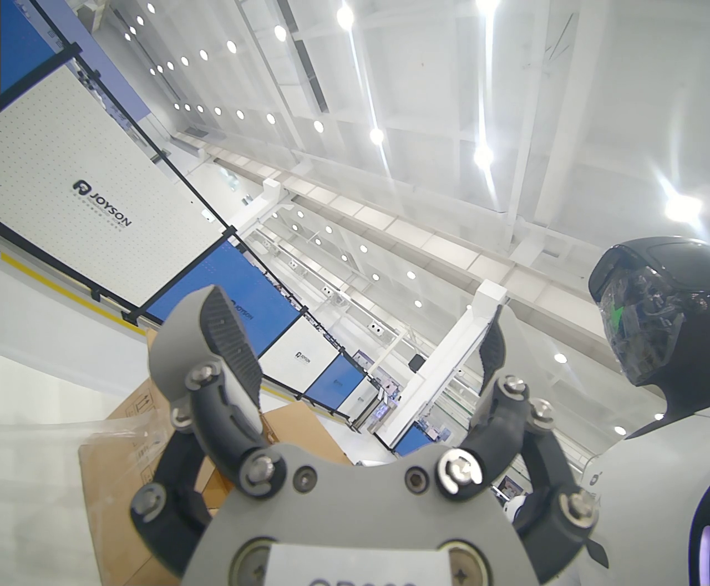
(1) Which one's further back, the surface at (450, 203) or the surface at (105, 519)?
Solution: The surface at (450, 203).
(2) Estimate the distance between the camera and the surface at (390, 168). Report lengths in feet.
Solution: I'd say 32.1ft.
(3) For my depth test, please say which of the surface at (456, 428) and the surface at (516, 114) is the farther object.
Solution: The surface at (456, 428) is further.
